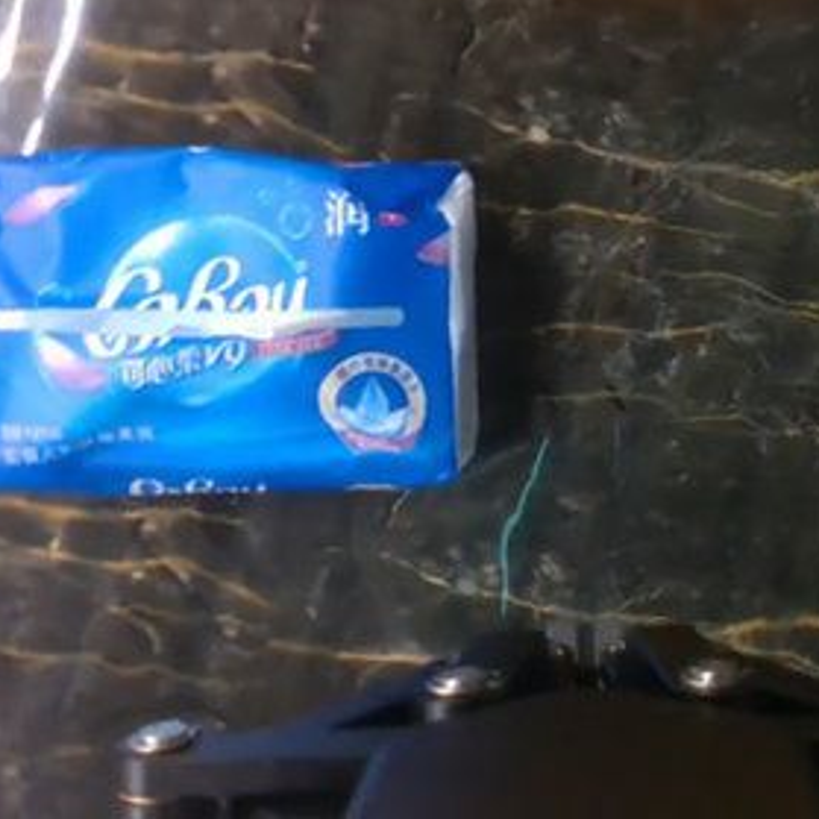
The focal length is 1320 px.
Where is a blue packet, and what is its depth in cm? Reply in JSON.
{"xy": [221, 292], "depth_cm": 37.8}
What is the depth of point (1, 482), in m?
0.38
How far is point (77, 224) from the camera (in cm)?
38.0
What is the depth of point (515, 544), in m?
0.43
